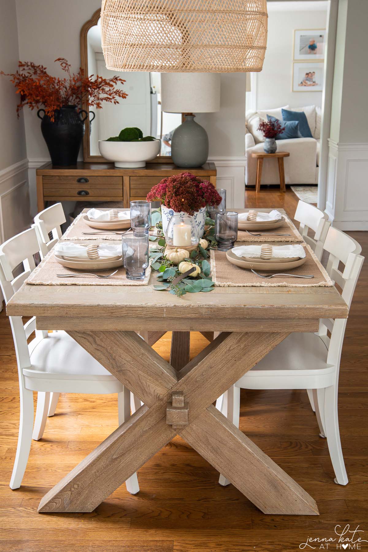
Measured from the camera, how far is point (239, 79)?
4.25 metres

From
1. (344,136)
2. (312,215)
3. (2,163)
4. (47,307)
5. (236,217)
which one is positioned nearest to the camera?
(47,307)

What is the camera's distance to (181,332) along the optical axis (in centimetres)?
243

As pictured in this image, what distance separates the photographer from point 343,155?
5164 mm

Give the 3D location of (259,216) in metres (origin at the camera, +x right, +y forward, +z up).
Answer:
(0.36, 2.60, 0.28)

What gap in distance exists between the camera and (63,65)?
13.6 feet

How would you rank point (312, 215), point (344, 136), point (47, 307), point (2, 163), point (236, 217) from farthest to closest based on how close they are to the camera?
point (344, 136) > point (2, 163) > point (312, 215) > point (236, 217) > point (47, 307)

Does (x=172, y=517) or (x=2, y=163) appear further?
(x=2, y=163)

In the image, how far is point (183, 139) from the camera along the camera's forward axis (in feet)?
13.0

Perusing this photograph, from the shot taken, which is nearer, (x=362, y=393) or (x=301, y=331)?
(x=301, y=331)

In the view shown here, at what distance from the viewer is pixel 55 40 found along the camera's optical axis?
4.14 m

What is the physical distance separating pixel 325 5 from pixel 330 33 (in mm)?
3334

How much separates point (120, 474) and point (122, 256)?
725 millimetres

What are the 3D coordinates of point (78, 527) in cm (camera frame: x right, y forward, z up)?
(-33, 172, -79)

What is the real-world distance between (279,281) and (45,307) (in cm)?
73

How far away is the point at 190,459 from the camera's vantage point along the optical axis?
6.80 feet

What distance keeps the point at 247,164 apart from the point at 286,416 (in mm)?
5376

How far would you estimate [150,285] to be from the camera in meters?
1.72

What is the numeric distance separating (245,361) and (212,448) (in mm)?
315

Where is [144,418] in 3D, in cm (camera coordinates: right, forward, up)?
(-13, 173, -45)

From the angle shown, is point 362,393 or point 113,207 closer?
point 362,393

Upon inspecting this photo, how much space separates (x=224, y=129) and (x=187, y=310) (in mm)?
3079

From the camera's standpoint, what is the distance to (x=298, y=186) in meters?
7.66
